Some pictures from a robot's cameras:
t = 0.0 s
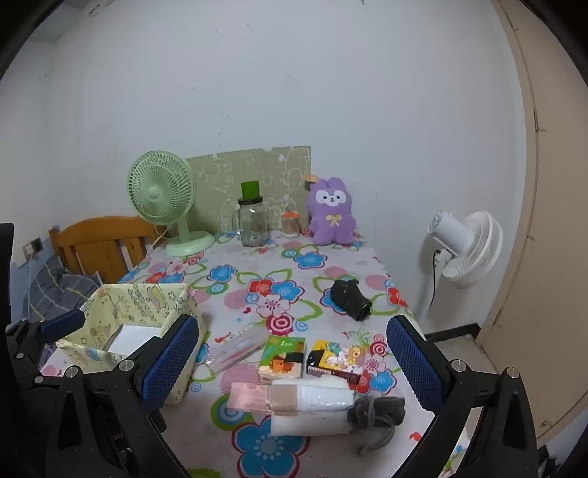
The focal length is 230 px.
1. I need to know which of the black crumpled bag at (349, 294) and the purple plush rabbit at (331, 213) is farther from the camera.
purple plush rabbit
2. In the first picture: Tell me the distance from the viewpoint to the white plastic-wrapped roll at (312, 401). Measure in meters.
0.198
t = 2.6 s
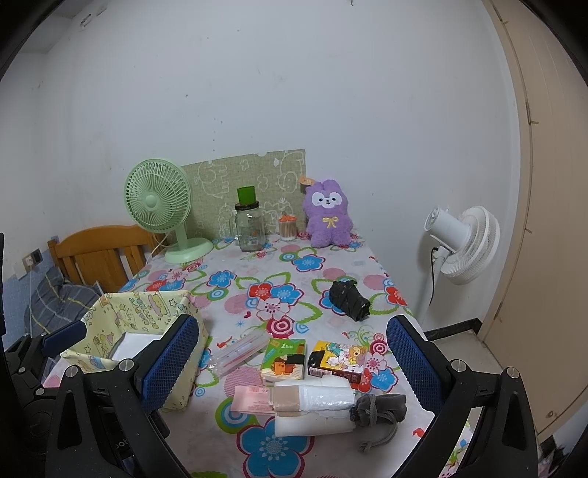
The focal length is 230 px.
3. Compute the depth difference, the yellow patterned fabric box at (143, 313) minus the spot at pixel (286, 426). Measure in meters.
0.131
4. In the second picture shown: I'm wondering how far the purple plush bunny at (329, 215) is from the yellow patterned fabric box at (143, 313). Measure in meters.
0.530
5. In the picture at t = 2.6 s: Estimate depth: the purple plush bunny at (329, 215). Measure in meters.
0.644
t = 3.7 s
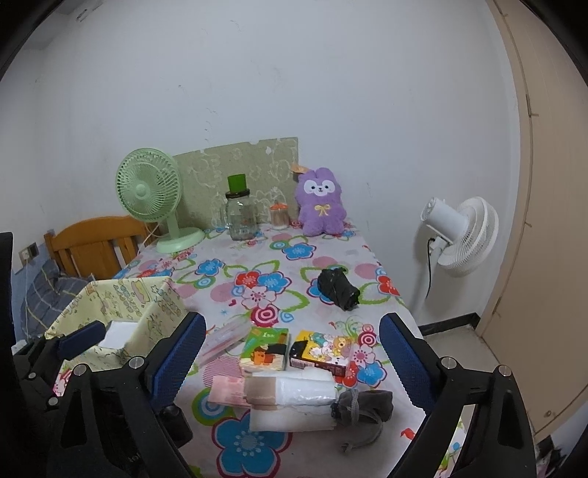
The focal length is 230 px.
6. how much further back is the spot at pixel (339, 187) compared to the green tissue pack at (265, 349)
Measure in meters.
0.394
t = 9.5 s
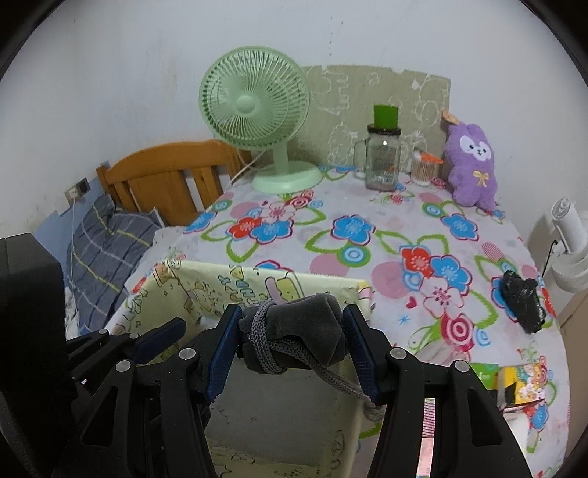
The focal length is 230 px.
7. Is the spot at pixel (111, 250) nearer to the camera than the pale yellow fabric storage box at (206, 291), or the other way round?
pale yellow fabric storage box at (206, 291)
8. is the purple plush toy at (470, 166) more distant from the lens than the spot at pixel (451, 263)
yes
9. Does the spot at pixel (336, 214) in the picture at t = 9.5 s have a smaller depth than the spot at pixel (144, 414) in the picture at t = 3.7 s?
no
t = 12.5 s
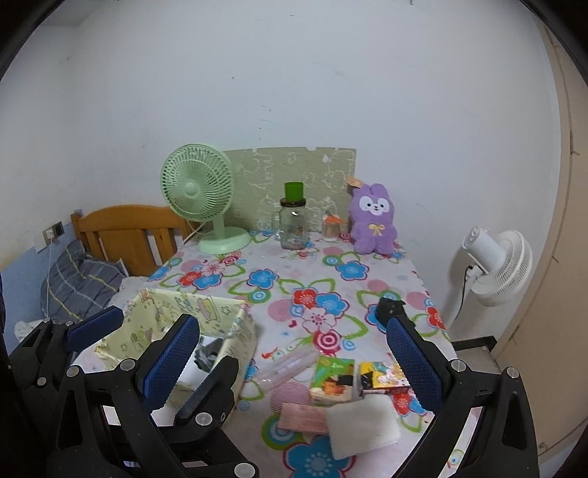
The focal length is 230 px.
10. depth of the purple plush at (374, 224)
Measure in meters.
0.604
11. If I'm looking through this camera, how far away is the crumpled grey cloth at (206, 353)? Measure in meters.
0.280
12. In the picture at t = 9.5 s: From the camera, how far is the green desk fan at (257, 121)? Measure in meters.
0.355
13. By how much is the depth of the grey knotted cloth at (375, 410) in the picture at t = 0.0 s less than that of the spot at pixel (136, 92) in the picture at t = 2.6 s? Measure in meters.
0.377
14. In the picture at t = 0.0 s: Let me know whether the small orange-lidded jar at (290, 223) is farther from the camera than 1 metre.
no
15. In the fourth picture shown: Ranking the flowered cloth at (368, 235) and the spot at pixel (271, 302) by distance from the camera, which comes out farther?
flowered cloth at (368, 235)
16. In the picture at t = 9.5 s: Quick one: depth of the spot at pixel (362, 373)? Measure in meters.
0.079
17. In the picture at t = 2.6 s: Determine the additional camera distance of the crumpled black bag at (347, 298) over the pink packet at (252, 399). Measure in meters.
0.146
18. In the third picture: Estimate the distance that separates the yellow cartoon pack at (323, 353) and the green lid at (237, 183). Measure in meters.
0.502
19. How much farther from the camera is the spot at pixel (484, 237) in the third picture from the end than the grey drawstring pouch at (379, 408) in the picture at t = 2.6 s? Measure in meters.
0.304
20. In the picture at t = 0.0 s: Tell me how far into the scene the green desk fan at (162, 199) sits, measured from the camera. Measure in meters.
0.521
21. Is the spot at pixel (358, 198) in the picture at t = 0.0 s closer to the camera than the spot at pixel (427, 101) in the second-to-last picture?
no
